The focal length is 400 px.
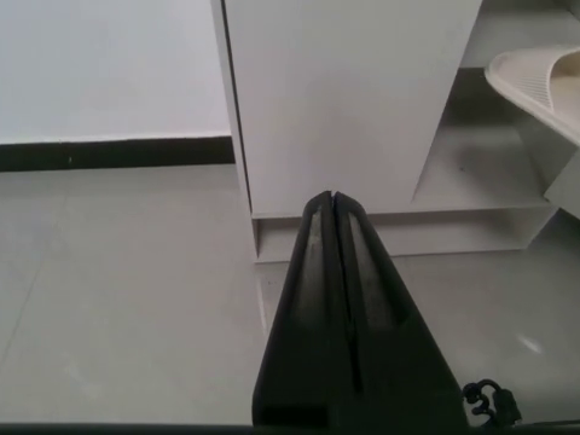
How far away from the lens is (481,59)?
49.4 cm

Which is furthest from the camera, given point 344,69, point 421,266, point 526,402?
point 421,266

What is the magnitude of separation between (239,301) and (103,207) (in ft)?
1.181

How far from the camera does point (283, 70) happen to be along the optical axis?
1.445 feet

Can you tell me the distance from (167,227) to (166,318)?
0.190 metres

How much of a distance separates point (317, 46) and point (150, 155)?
549 millimetres

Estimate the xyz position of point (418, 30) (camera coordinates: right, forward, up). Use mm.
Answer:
(137, 418, 200)

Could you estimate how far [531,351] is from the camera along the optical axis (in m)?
0.651

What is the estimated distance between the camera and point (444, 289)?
2.372 ft

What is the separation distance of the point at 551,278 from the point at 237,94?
0.677 metres

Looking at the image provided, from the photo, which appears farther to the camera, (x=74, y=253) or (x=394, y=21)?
(x=74, y=253)

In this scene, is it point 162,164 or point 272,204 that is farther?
point 162,164

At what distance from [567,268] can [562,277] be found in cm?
2.6

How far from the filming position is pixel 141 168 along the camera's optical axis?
0.872 m

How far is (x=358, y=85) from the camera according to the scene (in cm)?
46.3

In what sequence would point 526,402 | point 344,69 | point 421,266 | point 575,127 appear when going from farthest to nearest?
1. point 421,266
2. point 526,402
3. point 344,69
4. point 575,127

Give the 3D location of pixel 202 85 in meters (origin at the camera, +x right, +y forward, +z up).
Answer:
(-0.169, 0.758, 0.252)

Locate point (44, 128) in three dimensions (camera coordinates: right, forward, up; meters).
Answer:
(-0.501, 0.808, 0.180)

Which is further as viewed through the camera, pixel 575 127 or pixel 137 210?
pixel 137 210

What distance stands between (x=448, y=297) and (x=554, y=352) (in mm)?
189

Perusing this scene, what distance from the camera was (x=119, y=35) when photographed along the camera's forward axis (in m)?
0.682

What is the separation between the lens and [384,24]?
0.411 m

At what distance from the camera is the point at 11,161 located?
84.8 cm
